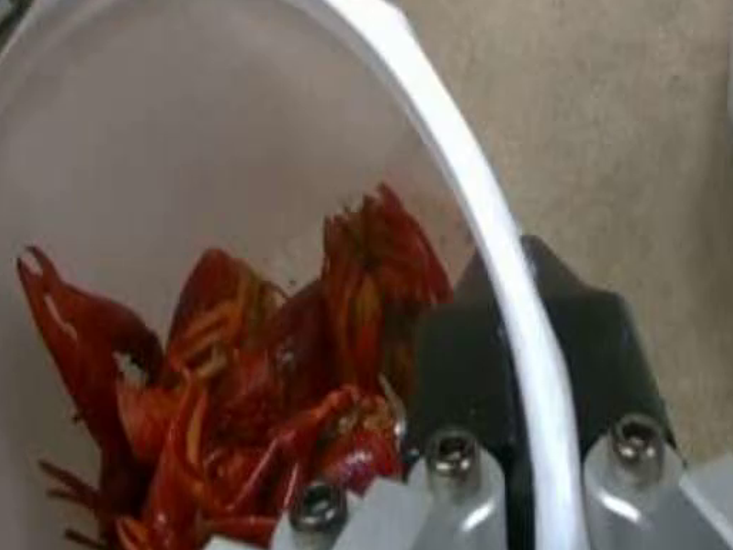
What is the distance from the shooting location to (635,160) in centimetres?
85.6

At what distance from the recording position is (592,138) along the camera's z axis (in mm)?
892

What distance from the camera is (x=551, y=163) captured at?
0.92m

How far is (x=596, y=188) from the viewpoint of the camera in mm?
873

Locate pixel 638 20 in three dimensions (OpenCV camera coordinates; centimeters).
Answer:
(37.0, -25.9, 89.8)

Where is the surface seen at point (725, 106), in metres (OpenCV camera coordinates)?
(0.447, -0.157, 0.812)

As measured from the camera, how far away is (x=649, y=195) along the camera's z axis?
2.743 feet

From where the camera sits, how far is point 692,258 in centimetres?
79.2

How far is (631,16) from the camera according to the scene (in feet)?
2.97

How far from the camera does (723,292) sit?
30.17 inches

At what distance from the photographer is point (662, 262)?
31.90 inches
